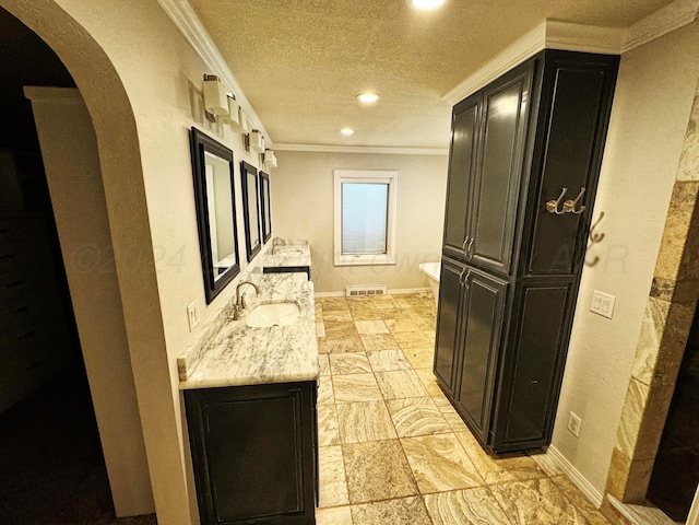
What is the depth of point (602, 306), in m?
1.504
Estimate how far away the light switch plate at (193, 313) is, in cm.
134.5
